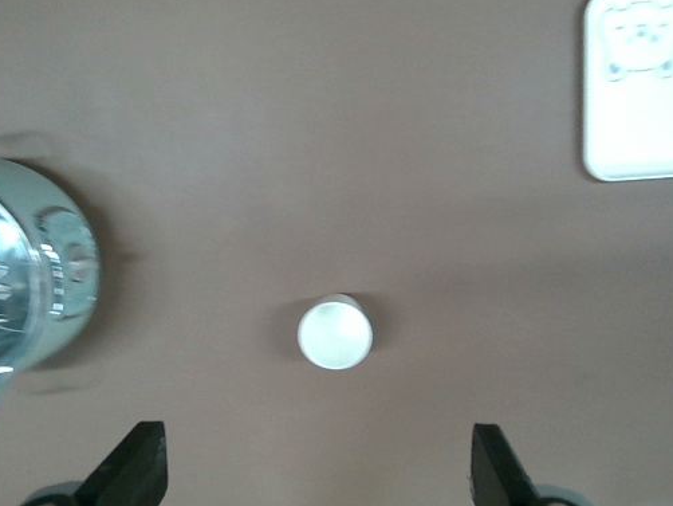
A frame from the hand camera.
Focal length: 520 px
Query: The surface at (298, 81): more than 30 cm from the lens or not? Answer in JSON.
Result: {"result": true}
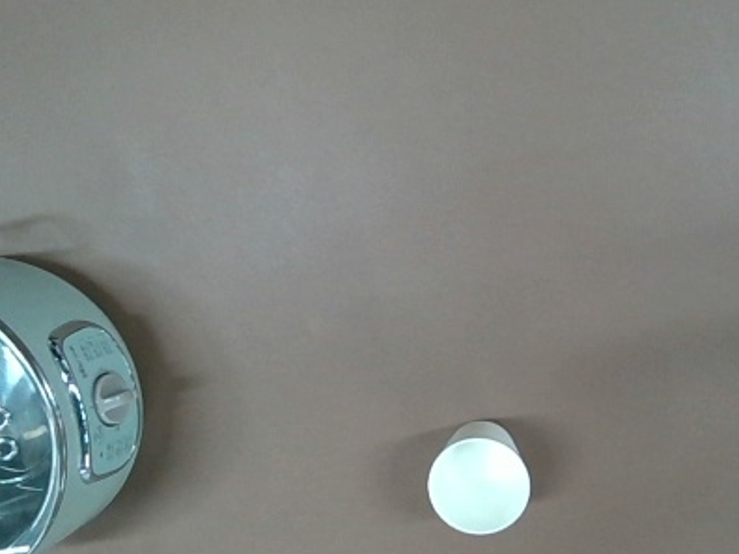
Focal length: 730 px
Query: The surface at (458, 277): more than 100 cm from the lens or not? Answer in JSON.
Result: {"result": false}
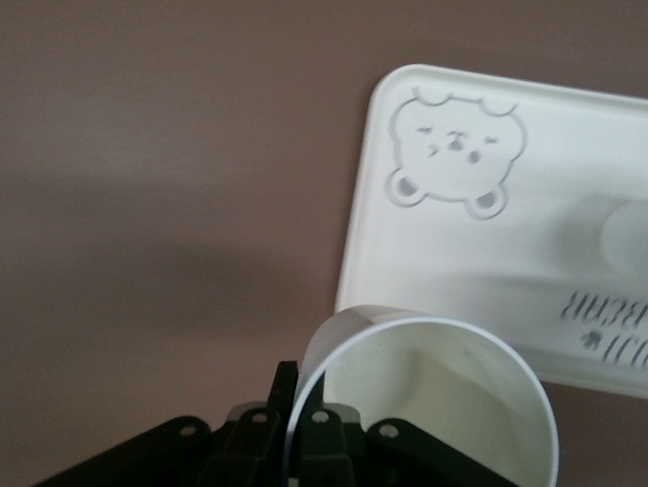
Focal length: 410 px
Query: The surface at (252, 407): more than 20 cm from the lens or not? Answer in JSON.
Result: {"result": false}
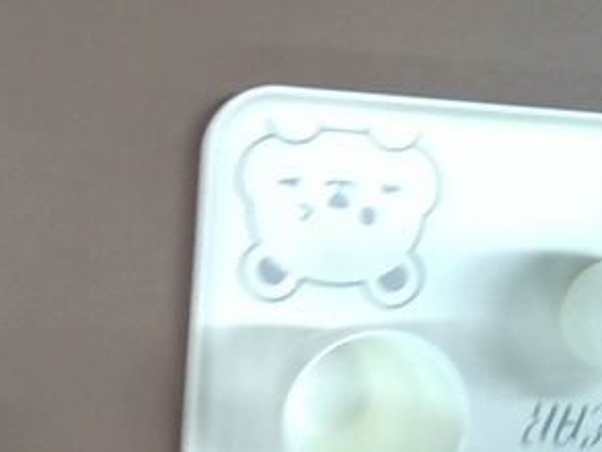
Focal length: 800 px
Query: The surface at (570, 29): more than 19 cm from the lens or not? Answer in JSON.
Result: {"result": true}
